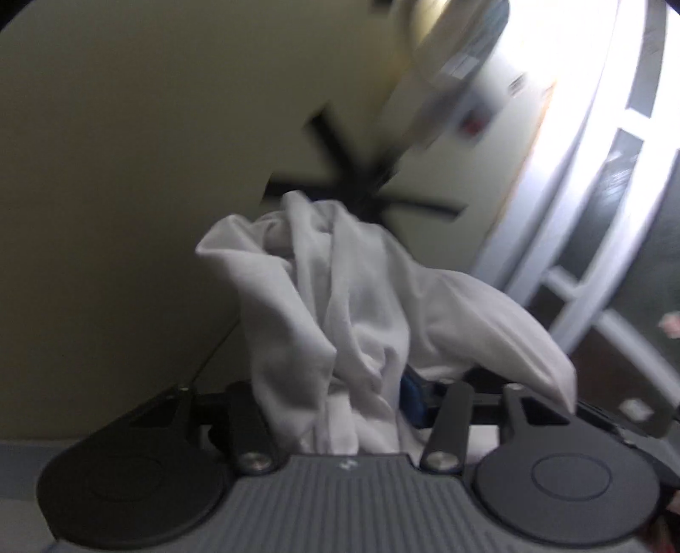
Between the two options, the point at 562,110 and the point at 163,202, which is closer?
the point at 163,202

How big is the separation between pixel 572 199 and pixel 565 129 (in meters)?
0.10

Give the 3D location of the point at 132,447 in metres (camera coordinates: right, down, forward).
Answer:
(-0.050, 0.037, 0.054)

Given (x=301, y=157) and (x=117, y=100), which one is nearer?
(x=117, y=100)

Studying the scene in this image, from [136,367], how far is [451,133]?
29.2cm

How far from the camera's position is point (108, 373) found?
0.20m

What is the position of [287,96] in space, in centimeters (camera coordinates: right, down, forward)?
(-3.7, -12.0, 16.9)

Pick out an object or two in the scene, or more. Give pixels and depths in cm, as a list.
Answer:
- pale yellow wall (127, 169): 13.8 cm

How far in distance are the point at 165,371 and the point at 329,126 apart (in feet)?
0.77

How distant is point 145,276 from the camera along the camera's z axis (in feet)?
0.59

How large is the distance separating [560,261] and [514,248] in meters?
0.08

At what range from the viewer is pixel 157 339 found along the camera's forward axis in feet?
0.69

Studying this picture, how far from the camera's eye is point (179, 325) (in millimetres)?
218

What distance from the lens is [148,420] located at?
0.233 feet

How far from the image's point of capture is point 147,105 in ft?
0.41

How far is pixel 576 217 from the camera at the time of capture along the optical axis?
1.153ft

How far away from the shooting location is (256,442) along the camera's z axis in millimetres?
65

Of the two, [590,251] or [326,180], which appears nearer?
[326,180]
